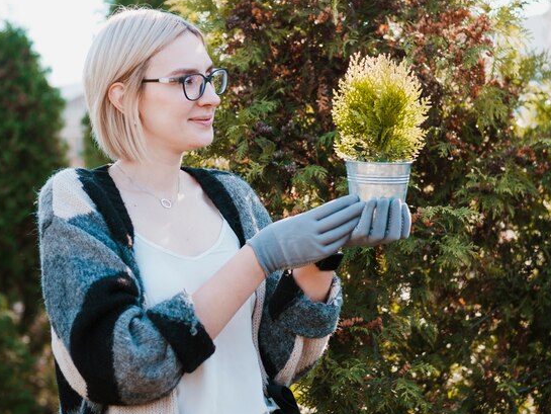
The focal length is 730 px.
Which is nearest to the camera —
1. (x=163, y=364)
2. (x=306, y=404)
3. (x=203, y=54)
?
(x=163, y=364)

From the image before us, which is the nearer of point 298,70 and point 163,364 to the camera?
point 163,364

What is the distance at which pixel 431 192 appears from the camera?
2.88m

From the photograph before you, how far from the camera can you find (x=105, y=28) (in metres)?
1.93

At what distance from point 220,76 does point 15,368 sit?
419cm

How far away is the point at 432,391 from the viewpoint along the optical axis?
2.95 metres

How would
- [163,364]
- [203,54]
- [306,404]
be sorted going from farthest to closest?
[306,404] → [203,54] → [163,364]

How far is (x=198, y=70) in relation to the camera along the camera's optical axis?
1.95m

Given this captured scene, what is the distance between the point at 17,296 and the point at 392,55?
15.8ft

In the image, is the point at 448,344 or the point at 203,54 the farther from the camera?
the point at 448,344

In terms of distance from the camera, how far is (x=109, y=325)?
5.39 ft

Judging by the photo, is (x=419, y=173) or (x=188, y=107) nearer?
(x=188, y=107)

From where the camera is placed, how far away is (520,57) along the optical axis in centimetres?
298

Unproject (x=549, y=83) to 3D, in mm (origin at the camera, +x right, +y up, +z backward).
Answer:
(1187, 535, -3144)

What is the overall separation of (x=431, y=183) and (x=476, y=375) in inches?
30.7

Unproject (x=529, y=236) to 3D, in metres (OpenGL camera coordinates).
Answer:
(1.06, -0.12, -3.03)

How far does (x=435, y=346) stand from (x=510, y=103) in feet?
3.34

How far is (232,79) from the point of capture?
288cm

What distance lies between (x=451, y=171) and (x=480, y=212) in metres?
0.20

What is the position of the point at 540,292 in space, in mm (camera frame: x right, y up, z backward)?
(1078, -346, -2953)

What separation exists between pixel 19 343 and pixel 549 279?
14.4ft

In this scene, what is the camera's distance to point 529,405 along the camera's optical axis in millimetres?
2983

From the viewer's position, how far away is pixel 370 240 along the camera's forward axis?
1.73 m
